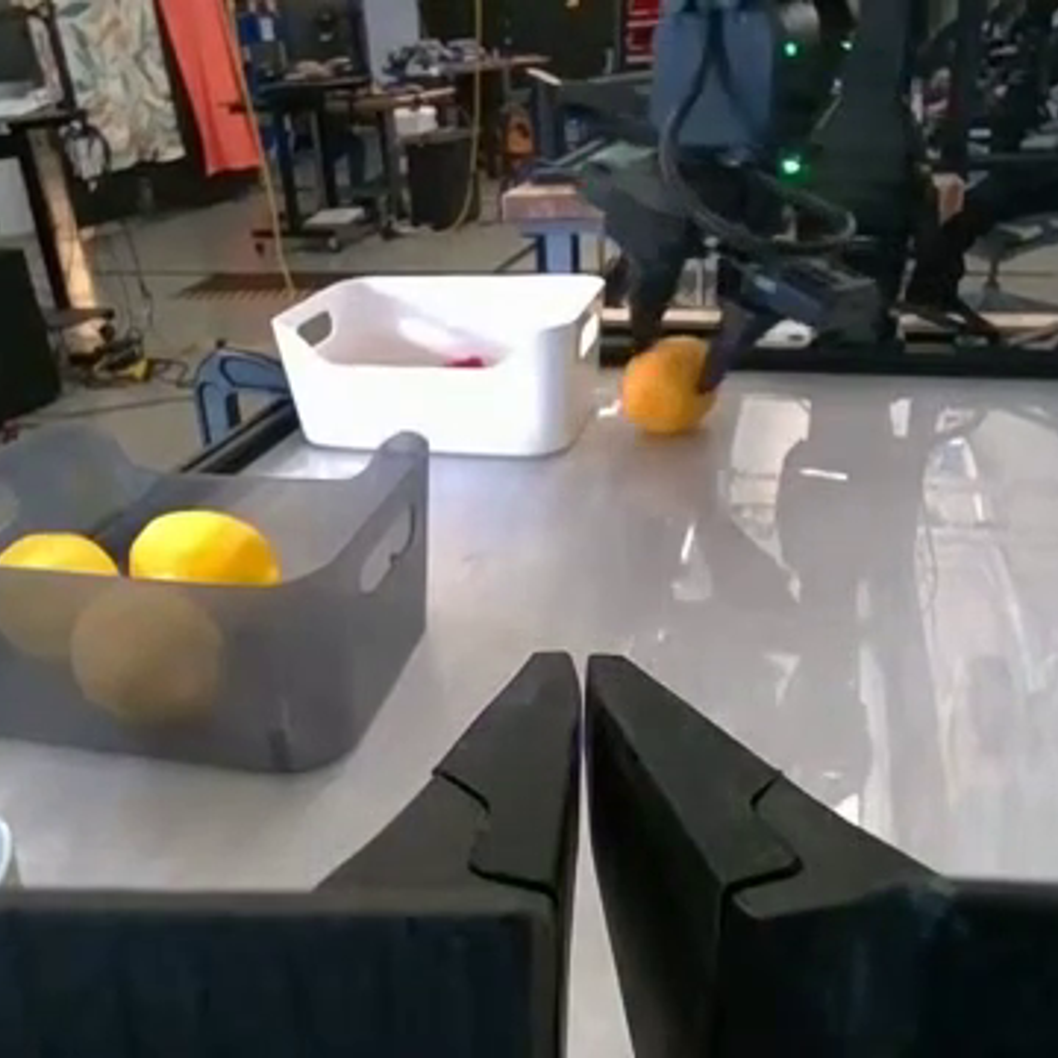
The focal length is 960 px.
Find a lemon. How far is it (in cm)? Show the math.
Location: (195, 545)
Edge pixels: (133, 548), (271, 548)
Span in the image = 271 - 133 = 138 px
Physical span ≈ 5.8 cm
Distance = focal length × physical span / span in the image = 960 × 5.8 / 138 = 40.3 cm
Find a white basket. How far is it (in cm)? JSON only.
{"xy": [371, 336], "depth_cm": 69.6}
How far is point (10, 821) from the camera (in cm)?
32.5
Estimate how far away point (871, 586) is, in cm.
42.1
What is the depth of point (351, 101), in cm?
501.9
